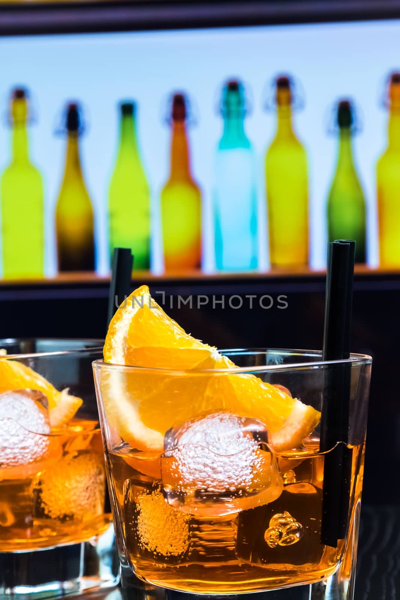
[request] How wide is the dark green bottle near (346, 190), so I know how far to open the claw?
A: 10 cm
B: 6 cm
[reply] B
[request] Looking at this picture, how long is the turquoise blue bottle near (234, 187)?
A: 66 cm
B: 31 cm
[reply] B
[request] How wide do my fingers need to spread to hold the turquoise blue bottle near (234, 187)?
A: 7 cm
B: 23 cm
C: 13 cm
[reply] A
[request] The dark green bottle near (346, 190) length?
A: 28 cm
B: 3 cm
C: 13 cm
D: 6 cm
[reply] A
